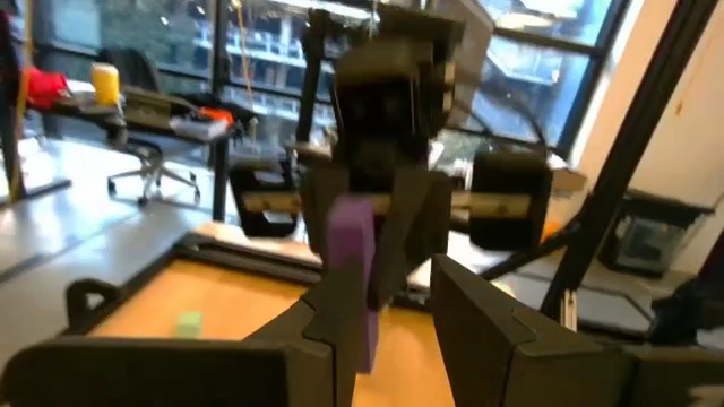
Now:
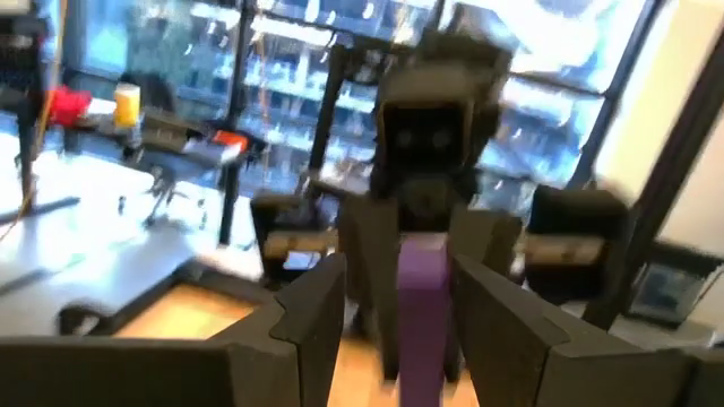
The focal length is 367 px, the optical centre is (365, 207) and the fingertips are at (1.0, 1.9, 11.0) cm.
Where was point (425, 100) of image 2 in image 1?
[371, 76]
